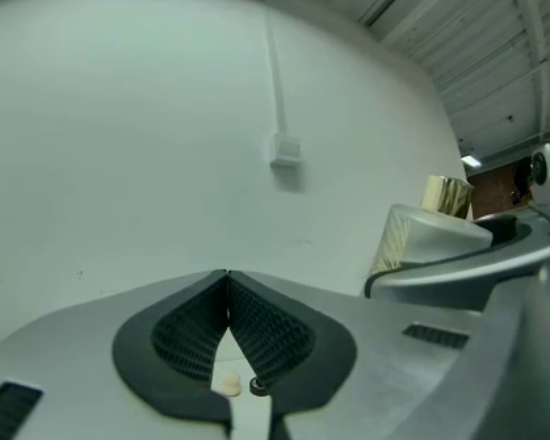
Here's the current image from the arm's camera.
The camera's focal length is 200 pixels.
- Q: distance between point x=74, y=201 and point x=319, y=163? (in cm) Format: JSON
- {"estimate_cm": 72.2}
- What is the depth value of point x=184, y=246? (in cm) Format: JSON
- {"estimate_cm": 44.7}
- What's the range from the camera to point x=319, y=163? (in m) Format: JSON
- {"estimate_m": 0.651}
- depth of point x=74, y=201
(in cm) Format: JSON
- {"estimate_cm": 32.2}
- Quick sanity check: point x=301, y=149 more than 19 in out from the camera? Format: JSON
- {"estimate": true}
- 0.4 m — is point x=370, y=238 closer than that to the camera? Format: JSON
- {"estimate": false}
